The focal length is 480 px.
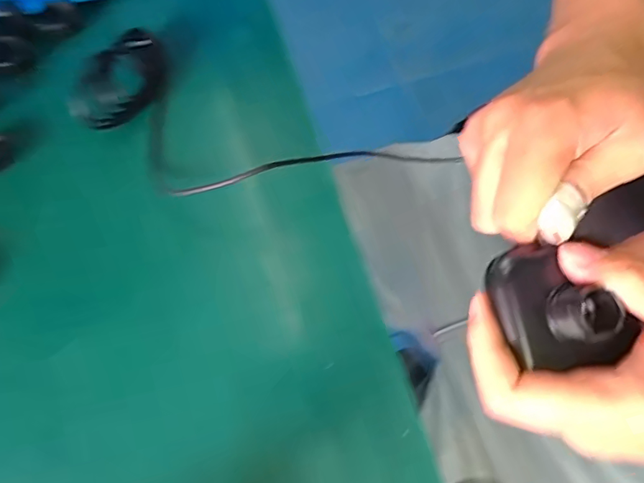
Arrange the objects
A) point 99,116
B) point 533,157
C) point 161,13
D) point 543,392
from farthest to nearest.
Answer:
point 161,13
point 99,116
point 533,157
point 543,392

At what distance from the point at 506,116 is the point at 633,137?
4.9cm

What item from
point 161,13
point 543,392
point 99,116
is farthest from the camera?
point 161,13

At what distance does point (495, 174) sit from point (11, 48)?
1.073ft

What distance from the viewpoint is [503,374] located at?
178mm

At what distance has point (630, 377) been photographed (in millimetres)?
168

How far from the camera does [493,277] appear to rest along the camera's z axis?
0.20 meters

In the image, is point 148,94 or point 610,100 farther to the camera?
point 148,94

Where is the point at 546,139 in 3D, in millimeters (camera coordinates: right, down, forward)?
(89, -40, 189)

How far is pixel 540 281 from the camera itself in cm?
20.4

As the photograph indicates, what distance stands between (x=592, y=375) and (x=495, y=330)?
3.7 centimetres

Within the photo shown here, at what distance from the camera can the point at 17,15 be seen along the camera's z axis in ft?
1.08

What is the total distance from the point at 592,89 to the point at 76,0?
34.6 cm

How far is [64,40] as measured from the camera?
1.101ft

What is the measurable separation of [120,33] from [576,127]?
0.975ft

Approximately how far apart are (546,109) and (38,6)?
348 millimetres

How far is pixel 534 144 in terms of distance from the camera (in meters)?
0.19

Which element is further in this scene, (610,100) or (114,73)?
(114,73)

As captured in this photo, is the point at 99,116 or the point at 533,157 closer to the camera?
the point at 533,157

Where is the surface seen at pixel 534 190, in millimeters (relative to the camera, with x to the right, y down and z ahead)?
(86, -21, 192)

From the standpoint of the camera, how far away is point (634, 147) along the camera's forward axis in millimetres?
190

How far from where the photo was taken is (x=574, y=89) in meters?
0.19

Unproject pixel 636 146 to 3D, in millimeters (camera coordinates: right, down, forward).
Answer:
(125, -38, 190)
